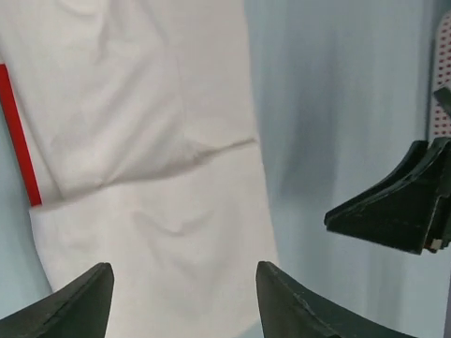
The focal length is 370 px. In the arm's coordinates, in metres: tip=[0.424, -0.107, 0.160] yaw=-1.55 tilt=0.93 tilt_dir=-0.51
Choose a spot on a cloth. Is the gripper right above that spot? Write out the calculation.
Cloth: pixel (131, 114)
Where the gripper would land: (70, 226)
Offset right in the picture ~ 0.053 m
Offset up in the picture ~ 0.085 m
Picture right, in the arm's axes = (cos(yaw), sin(yaw)) = (cos(-1.55), sin(-1.55)) = (0.021, -1.000)
Picture up, in the arm's axes = (-sin(yaw), cos(yaw)) = (1.000, 0.021)
Move = offset right * picture right + offset up * picture up = 0.053 * (0.021, -1.000) + 0.085 * (1.000, 0.021) = (0.086, -0.051) m
Target = tip + move = (0.424, -0.107) + (0.086, -0.051) = (0.510, -0.158) m
Distance to move = sqrt(0.086**2 + (-0.051)**2) = 0.100 m
Lined up (within 0.02 m)? 0.100 >= 0.02, so no
